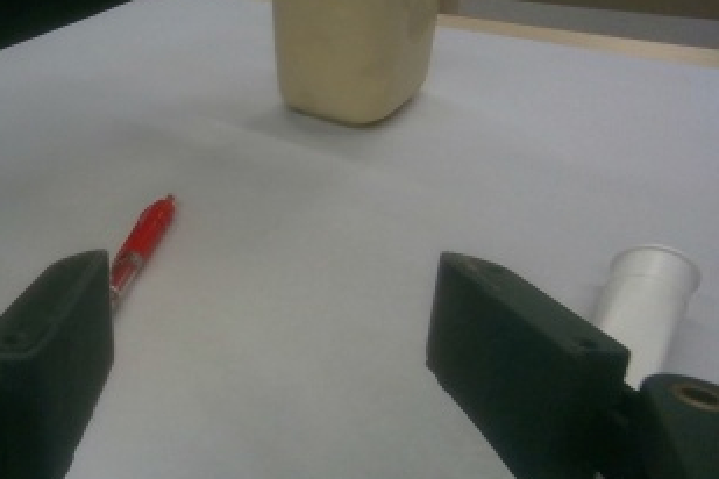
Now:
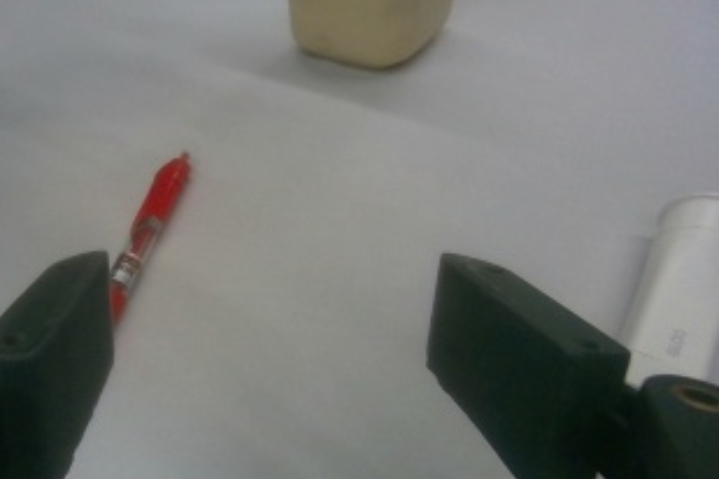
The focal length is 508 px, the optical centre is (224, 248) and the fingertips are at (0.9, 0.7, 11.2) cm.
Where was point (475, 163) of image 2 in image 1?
[445, 212]
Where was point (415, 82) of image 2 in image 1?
[393, 138]
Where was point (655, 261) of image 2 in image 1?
[604, 306]
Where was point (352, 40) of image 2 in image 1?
[334, 98]
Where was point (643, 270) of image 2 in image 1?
[594, 315]
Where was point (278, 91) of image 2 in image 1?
[262, 143]
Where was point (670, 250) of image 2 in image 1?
[616, 295]
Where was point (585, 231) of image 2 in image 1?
[542, 277]
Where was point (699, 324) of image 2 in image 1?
[641, 364]
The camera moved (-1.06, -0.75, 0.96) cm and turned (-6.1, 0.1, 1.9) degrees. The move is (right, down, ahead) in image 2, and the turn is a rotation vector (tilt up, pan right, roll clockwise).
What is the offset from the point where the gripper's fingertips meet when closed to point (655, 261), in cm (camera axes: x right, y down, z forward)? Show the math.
Same point in image 1: (604, 306)
Lens distortion: small
Without the rotation = (604, 306) rotated by (6.1, -0.1, -1.9) degrees = (601, 239)
Parallax in x = 601 - 655 = -54 px
Pixels from centre = 601 - 224 = 377 px
Depth = (focal length * move right - pixels from centre * move ahead) / parallax = (508 * (-1.06) - 377 * 0.96) / (-54) = (-538.48 - 361.92) / (-54) = -900.4 / (-54) = 16.7 cm
Right of the camera = (x - centre x) * depth / focal length = (655 - 224) * 16.7 / 508 = 14.2 cm
Down from the camera = (y - centre y) * depth / focal length = (261 - 248) * 16.7 / 508 = 0.4 cm
From the fingertips = (right, down, depth) - fingertips = (14.2, 0.4, 16.7) - (0.9, 0.7, 11.2) = (13.3, -0.3, 5.5) cm
If I closed now, would that point be between the fingertips? no
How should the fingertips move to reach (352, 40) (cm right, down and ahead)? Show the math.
Same point in image 1: (334, 98)
Lens distortion: small
Without the rotation = (334, 98) rotated by (6.1, -0.1, -1.9) degrees = (331, 33)
Parallax in x = 331 - 352 = -21 px
Pixels from centre = 331 - 224 = 107 px
Depth = (focal length * move right - pixels from centre * move ahead) / parallax = (508 * (-1.06) - 107 * 0.96) / (-21) = (-538.48 - 102.72) / (-21) = -641.2 / (-21) = 30.5 cm
Right of the camera = (x - centre x) * depth / focal length = (352 - 224) * 30.5 / 508 = 7.7 cm
Down from the camera = (y - centre y) * depth / focal length = (40 - 248) * 30.5 / 508 = -12.5 cm
From the fingertips = (right, down, depth) - fingertips = (7.7, -12.5, 30.5) - (0.9, 0.7, 11.2) = (6.8, -13.2, 19.3) cm
If I closed now, would that point be between the fingertips? no
